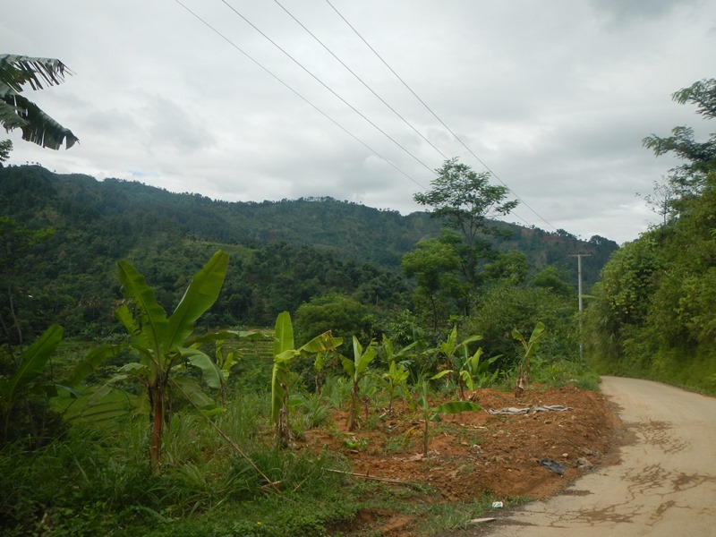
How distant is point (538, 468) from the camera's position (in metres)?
6.95

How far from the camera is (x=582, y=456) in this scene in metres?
7.75

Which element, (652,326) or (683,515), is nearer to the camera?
(683,515)

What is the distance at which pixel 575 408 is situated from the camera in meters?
10.4

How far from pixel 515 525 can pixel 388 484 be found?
4.41ft

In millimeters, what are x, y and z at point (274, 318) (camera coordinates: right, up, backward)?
(-4848, -2877, -31688)

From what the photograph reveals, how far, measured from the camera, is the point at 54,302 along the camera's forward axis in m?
9.76

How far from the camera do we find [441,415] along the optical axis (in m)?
9.23

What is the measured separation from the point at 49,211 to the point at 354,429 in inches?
624

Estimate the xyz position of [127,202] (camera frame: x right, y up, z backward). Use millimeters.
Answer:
(-23949, 6836, -56844)

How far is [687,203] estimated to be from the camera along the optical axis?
21453 millimetres

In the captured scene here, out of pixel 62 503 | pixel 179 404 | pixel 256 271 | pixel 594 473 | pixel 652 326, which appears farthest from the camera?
pixel 256 271

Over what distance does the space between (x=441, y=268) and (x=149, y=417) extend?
956 inches

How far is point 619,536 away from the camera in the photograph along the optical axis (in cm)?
494

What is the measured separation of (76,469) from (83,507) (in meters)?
0.61

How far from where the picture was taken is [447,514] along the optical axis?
214 inches

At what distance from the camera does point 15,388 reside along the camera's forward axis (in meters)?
5.20

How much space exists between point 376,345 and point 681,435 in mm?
5836

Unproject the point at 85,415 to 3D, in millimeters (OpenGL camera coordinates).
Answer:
(-3028, -1636, -6078)

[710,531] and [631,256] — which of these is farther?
[631,256]

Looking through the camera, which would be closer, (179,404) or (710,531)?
(710,531)

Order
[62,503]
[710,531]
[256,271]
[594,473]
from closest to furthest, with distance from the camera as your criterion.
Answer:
[62,503] < [710,531] < [594,473] < [256,271]

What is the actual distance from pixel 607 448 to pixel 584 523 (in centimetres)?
352
